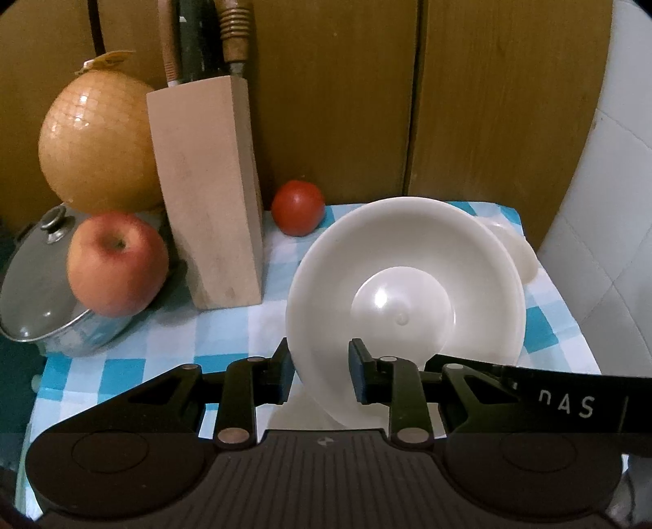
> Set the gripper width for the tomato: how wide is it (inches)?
around 2.5 inches
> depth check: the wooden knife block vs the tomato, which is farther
the tomato
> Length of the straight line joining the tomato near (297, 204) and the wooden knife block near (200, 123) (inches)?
around 6.5 inches
